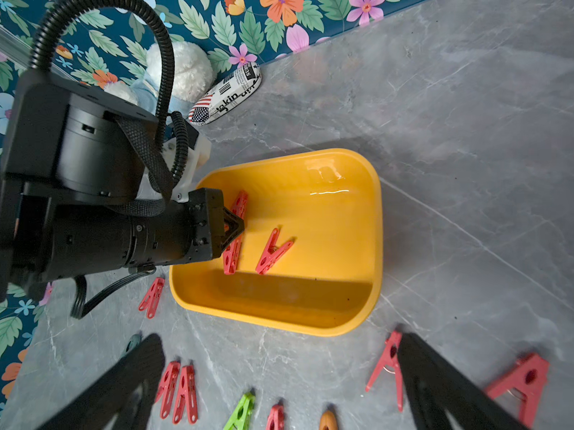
- After mirroring the image top-to-bottom, is the slanted red plastic clothespin at (186,397) on the right or left side?
- Left.
- Would telling the robot to swing its gripper rightward in the camera frame send it away from it or toward it, with respect to the straighter red plastic clothespin at (150,300)?
- Away from it.
- The slanted red plastic clothespin at (186,397) lands on which side, left or right, if the image is flipped top-to-bottom?
- Left.
